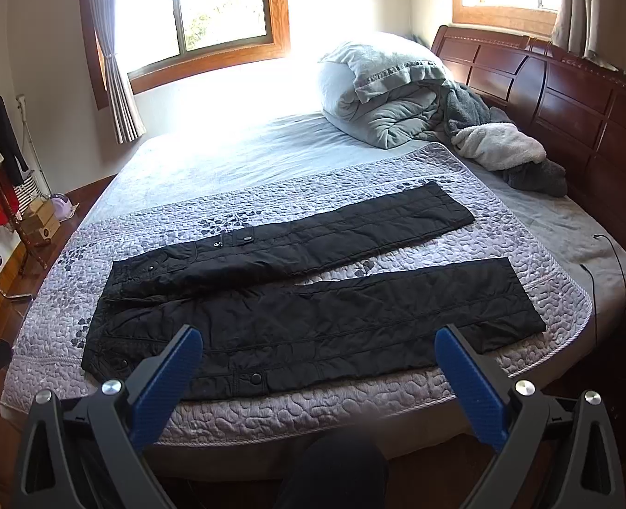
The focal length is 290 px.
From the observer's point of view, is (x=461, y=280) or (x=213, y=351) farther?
(x=461, y=280)

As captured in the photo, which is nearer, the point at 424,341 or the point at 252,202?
the point at 424,341

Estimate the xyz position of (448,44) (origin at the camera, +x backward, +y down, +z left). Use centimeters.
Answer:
(-129.8, -133.2, -85.6)

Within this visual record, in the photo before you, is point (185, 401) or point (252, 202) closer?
point (185, 401)

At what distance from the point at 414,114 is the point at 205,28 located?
1.809 meters

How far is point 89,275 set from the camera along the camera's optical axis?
64.6 centimetres

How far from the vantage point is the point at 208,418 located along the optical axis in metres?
0.383

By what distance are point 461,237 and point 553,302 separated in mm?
282

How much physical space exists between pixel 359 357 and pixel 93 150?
2.738 metres

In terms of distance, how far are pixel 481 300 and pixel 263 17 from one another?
2349mm

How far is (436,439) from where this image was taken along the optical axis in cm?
52.5

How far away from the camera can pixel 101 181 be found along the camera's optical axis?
2072mm

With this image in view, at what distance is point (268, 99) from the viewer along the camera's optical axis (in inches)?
78.46

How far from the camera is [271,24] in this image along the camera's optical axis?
1615 mm

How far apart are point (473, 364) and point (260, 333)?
443mm

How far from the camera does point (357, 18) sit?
165.9cm

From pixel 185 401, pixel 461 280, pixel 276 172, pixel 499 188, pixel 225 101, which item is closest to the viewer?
pixel 185 401

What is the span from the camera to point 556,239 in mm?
579

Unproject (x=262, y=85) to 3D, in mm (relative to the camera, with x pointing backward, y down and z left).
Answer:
(-1914, -1303, 399)

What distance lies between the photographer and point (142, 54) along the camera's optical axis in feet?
5.151

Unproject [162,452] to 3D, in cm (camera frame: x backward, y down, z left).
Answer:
(-37.9, 36.5, 28.0)

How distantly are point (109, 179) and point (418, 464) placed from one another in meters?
2.928

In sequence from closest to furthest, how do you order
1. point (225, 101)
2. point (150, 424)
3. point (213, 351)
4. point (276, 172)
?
point (150, 424) → point (213, 351) → point (276, 172) → point (225, 101)
